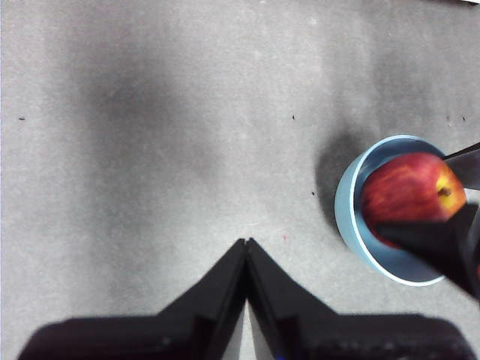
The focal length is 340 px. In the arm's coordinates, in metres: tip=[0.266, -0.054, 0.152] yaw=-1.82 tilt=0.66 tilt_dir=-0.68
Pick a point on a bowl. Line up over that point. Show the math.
Bowl: at (346, 218)
Spot straight below the gripper: (190, 255)
Offset right in the image ~ 0.112 m
Offset up in the image ~ 0.026 m
Image right, in the arm's axes = (cos(yaw), sin(yaw)) = (cos(-1.82), sin(-1.82)) = (-0.247, -0.969)
Image up, in the arm's axes = (-sin(yaw), cos(yaw)) = (0.969, -0.247)
Move = offset right * image right + offset up * image up = 0.112 * (-0.247, -0.969) + 0.026 * (0.969, -0.247) = (-0.002, -0.115) m
Goal = tip + move = (0.266, -0.054) + (-0.002, -0.115) = (0.264, -0.169) m
Length of the move = sqrt((-0.002)**2 + (-0.115)**2) = 0.115 m
Lined up before moving (within 0.02 m)? 0.115 >= 0.02, so no
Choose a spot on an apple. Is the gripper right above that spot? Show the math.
Apple: at (409, 191)
Spot straight below the gripper: (190, 255)
Offset right in the image ~ 0.144 m
Offset up in the image ~ 0.043 m
Image right, in the arm's axes = (cos(yaw), sin(yaw)) = (cos(-1.82), sin(-1.82)) = (-0.247, -0.969)
Image up, in the arm's axes = (-sin(yaw), cos(yaw)) = (0.969, -0.247)
Move = offset right * image right + offset up * image up = 0.144 * (-0.247, -0.969) + 0.043 * (0.969, -0.247) = (0.006, -0.150) m
Goal = tip + move = (0.266, -0.054) + (0.006, -0.150) = (0.272, -0.204) m
Length of the move = sqrt(0.006**2 + (-0.150)**2) = 0.150 m
Lined up (within 0.02 m)? 0.150 >= 0.02, so no
